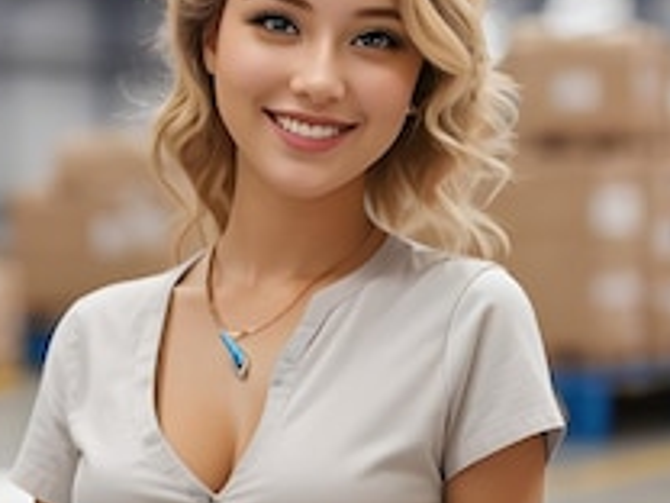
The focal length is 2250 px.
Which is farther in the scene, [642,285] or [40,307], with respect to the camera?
[40,307]

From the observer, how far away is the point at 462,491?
2.29m

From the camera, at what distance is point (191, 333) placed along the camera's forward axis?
248 centimetres

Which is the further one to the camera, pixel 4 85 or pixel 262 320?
pixel 4 85

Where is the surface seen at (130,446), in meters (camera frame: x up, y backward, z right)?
(-0.20, -2.38, -0.21)

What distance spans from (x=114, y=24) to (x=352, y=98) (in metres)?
26.3

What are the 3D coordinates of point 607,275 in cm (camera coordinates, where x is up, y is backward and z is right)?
(-13, -1232, 150)

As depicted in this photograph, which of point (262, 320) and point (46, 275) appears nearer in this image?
point (262, 320)

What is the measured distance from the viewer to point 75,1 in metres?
28.0

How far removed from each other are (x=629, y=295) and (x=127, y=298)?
33.3ft

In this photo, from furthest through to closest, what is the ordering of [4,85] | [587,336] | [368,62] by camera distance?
[4,85]
[587,336]
[368,62]

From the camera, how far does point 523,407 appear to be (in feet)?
7.45

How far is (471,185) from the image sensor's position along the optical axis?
249 cm

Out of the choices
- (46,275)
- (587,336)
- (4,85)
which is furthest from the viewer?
(4,85)

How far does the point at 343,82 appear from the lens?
231 cm

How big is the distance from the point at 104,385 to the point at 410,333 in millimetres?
353

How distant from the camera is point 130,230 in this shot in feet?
63.2

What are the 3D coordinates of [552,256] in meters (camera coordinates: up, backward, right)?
(-0.03, -12.40, 1.20)

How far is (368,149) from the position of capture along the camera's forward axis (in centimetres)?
236

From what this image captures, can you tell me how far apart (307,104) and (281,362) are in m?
0.28

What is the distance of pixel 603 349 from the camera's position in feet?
40.3

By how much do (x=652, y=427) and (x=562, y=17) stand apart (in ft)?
52.2

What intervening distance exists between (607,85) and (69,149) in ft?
27.2
